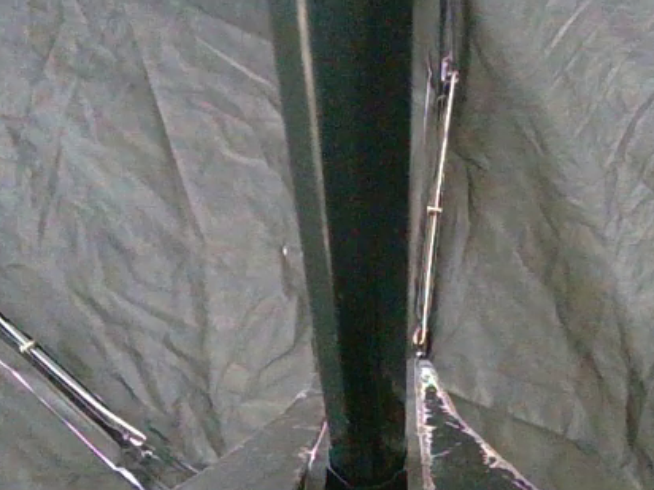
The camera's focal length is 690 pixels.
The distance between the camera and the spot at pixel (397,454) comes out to 0.087 m.
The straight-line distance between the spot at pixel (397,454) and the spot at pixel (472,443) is 0.012 m.
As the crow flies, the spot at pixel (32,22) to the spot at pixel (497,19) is 0.257 m.
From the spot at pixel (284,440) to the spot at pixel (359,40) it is 0.062 m.
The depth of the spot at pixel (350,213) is 0.062 m.
